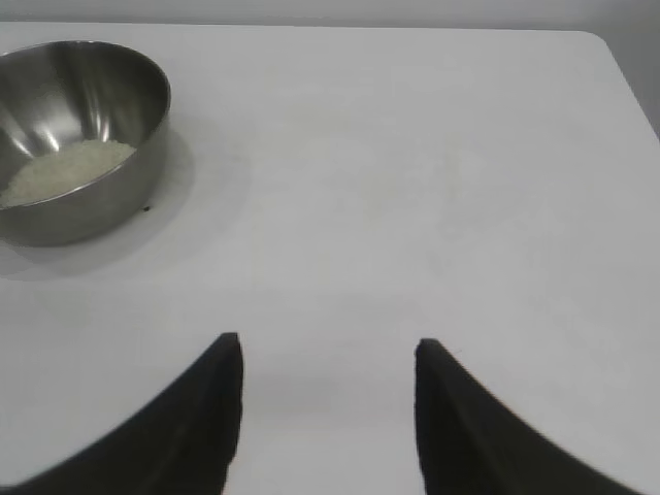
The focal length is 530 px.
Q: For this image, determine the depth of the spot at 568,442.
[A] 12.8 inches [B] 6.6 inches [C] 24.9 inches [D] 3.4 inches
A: A
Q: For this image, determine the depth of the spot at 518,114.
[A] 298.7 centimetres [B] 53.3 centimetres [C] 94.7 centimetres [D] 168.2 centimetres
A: B
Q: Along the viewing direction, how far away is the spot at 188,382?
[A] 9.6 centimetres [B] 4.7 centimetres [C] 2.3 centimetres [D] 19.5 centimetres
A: A
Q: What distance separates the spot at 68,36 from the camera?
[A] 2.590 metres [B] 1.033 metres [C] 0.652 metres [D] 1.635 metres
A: C
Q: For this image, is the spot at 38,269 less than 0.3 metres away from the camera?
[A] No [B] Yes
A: A
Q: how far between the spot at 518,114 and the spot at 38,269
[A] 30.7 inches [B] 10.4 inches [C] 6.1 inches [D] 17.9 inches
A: D
